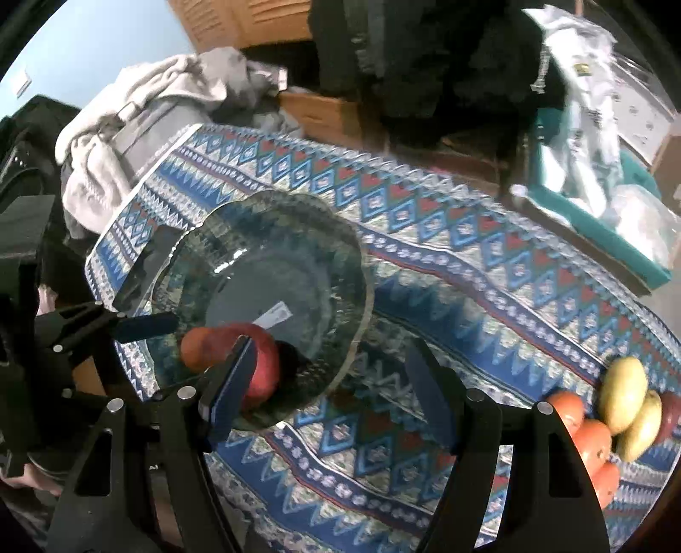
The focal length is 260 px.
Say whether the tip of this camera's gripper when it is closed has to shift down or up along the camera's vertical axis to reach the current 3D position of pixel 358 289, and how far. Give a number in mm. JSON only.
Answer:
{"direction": "up", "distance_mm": 25}

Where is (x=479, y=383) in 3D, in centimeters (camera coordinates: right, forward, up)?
(12.5, 18.1, -9.0)

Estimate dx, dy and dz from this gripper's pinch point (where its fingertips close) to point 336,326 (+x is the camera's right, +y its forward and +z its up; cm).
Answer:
(0.5, 8.6, -0.6)

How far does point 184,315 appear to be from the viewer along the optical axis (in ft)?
0.94

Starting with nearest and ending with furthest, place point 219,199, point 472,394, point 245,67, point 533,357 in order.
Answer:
1. point 472,394
2. point 533,357
3. point 219,199
4. point 245,67

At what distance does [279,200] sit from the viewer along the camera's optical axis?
27.2 centimetres

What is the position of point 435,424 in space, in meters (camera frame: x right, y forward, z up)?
(0.035, 0.072, -0.050)

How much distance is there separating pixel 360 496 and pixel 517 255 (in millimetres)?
253

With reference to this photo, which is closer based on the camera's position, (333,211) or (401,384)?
(401,384)

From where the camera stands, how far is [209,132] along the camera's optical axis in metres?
0.42

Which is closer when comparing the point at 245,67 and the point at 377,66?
the point at 377,66

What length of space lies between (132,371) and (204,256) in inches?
7.10

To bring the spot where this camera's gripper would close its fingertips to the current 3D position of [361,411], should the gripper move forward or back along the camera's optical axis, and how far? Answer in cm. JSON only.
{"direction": "forward", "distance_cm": 5.3}

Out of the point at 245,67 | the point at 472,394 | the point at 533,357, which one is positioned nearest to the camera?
the point at 472,394

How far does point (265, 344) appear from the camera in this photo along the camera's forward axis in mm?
197

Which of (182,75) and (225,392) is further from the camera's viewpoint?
(182,75)

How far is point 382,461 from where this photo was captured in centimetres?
16.4

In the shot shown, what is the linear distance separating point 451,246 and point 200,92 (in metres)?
0.59

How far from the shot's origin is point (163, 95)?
0.36 m

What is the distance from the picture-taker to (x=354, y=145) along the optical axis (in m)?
0.75

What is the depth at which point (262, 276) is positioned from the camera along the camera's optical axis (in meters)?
0.28

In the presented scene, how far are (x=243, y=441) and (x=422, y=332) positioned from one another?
0.628 ft

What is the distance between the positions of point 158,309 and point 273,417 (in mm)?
191

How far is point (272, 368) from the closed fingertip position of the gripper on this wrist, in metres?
0.09

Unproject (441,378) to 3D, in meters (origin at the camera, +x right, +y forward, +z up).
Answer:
(0.039, 0.081, -0.036)

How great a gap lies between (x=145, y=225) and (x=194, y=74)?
0.38 m

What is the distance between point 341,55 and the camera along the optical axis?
393 millimetres
